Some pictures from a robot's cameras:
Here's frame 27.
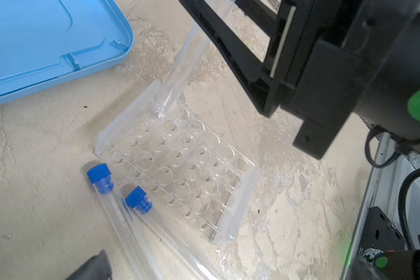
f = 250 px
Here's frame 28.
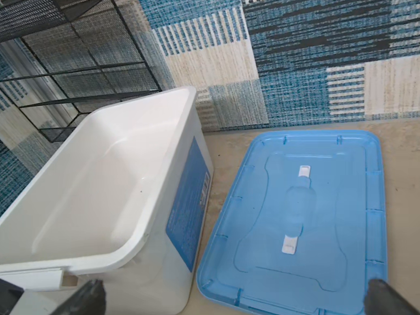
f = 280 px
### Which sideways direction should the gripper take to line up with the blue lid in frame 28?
right

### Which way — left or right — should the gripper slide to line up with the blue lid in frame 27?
left

